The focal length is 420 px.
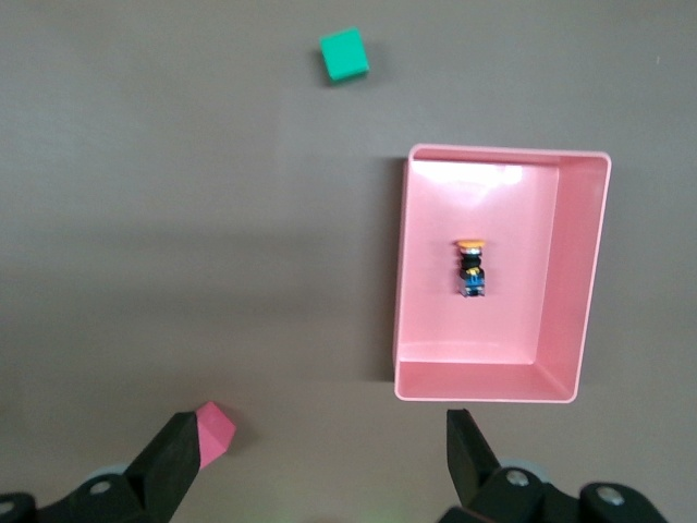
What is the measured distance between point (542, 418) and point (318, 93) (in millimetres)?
603

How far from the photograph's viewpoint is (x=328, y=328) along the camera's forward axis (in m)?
0.633

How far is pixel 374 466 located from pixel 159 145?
0.586 meters

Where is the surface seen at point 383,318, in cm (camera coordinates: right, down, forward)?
(4.9, 8.3, 63.1)

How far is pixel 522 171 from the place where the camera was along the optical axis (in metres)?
0.594

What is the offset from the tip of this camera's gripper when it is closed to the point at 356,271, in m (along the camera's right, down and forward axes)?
(0.019, -0.047, 0.453)

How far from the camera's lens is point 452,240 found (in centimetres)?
61.2

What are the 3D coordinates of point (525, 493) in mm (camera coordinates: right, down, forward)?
(41, 54, 98)

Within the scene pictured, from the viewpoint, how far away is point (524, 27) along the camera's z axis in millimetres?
556

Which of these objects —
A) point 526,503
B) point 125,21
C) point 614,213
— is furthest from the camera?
point 614,213

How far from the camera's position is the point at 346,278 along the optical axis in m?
0.618

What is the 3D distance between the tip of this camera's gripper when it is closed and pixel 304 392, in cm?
51.2

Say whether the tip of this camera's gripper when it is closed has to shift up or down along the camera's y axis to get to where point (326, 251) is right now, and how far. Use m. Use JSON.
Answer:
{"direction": "up", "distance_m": 0.077}

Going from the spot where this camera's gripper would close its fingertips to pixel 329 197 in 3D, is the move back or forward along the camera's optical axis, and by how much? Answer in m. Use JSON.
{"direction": "forward", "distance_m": 0.431}

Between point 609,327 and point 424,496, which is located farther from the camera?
point 424,496

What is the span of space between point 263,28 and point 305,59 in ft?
0.218

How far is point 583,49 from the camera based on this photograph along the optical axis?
56.2 cm

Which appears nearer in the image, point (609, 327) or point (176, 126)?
point (176, 126)

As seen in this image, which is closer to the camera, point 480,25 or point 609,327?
point 480,25

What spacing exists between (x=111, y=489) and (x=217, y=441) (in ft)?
1.806

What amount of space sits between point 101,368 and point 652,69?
900 mm

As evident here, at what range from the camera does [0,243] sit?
59.3cm

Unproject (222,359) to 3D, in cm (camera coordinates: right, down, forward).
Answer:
(-19.5, 14.5, 63.7)

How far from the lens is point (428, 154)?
0.539 m

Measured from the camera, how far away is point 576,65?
566mm

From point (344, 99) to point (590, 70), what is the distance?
0.337m

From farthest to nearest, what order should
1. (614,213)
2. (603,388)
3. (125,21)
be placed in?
1. (603,388)
2. (614,213)
3. (125,21)
